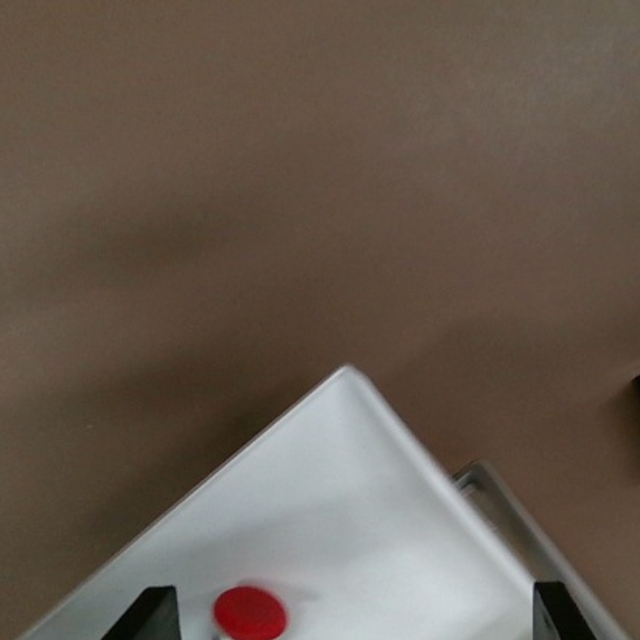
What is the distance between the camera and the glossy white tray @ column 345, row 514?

31.9 cm

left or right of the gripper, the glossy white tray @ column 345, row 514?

left

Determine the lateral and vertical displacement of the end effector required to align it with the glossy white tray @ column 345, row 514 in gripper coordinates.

1.5 cm to the left and 3.2 cm down

